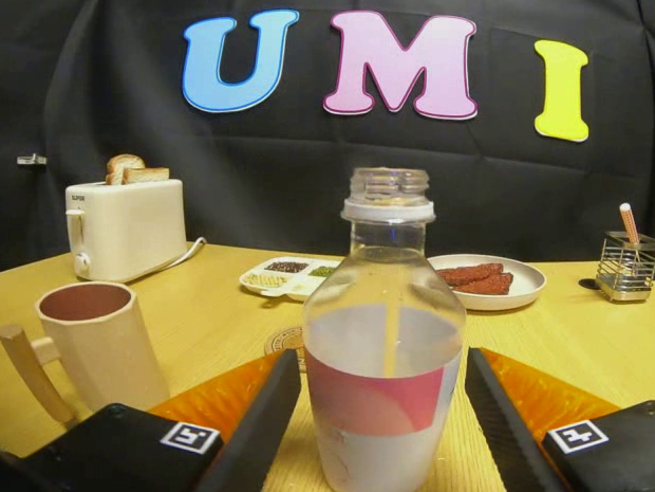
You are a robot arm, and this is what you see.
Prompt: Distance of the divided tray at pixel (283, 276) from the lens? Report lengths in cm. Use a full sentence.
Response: The divided tray at pixel (283, 276) sits 48 cm from the camera.

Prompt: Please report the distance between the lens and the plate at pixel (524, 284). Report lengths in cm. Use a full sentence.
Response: Measured from the camera, the plate at pixel (524, 284) is 43 cm away.

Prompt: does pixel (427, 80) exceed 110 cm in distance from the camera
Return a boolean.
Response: False

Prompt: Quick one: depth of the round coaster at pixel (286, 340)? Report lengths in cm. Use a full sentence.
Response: The distance between the lens and the round coaster at pixel (286, 340) is 32 cm.

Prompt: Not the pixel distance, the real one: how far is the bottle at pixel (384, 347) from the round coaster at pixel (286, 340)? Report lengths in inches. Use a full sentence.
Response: Between the bottle at pixel (384, 347) and the round coaster at pixel (286, 340), the distance is 9 in.

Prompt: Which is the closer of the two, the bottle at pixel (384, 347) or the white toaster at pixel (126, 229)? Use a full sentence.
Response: Of the white toaster at pixel (126, 229) and the bottle at pixel (384, 347), the one nearer the lens is the bottle.

